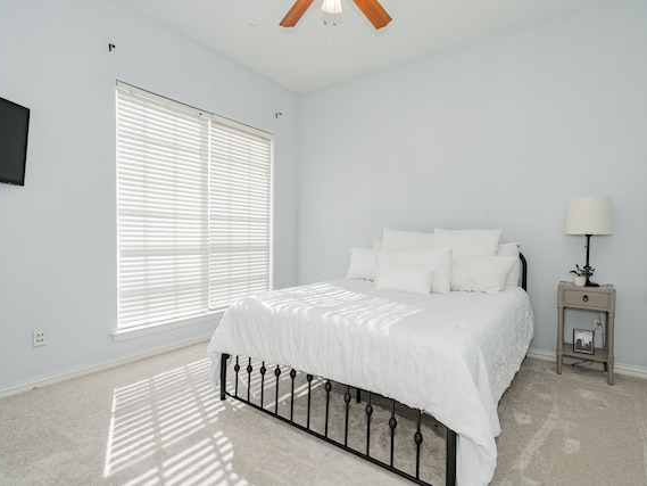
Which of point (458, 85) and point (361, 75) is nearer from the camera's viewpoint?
point (458, 85)

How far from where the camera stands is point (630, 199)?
2.72m

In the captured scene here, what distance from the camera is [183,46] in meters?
3.41

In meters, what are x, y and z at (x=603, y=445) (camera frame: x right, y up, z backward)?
(1.48, -1.07, -1.82)

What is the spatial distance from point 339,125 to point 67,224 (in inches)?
120

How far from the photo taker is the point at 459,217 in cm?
352

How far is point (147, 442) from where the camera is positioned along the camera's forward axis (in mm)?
1907

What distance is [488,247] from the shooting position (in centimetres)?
300

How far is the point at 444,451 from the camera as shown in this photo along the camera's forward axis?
5.80 feet

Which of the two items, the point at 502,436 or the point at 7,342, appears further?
the point at 7,342

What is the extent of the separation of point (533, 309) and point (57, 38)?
4.40m

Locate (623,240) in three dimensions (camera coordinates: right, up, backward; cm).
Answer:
(242, 2, -275)

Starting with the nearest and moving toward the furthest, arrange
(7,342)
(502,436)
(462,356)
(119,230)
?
(462,356)
(502,436)
(7,342)
(119,230)

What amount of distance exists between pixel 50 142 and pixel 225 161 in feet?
5.18

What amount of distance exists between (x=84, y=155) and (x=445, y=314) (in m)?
2.86

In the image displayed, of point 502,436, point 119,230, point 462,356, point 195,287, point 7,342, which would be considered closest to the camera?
point 462,356

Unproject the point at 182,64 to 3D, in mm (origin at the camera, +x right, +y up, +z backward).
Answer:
(-1343, 1708, -3406)

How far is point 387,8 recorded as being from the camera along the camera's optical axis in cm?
297

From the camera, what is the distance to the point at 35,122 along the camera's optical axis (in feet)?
8.24

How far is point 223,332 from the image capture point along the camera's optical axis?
7.61 ft

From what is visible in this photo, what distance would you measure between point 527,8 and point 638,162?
61.9 inches

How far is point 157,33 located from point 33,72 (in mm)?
1117
